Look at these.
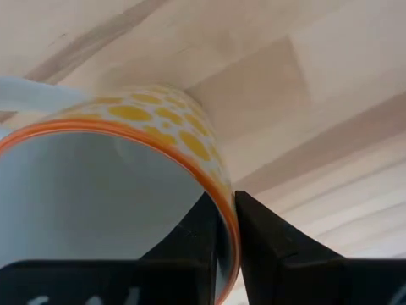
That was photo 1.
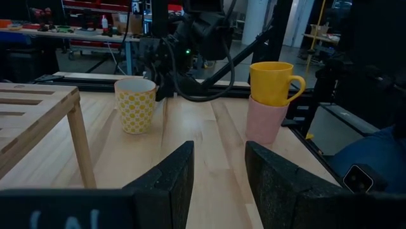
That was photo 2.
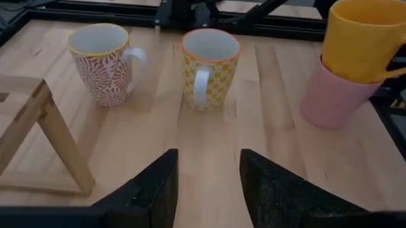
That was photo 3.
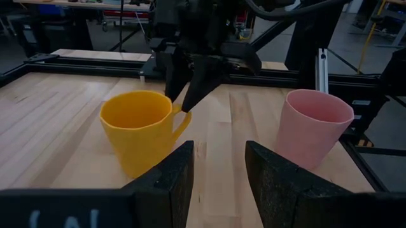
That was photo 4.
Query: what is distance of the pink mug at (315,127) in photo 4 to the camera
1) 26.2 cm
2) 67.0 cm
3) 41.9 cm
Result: 1
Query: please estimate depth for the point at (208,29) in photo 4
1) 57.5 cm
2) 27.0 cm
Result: 2
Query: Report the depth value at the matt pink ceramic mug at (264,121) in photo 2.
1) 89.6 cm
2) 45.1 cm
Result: 2
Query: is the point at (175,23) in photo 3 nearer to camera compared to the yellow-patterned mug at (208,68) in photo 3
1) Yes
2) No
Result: 2
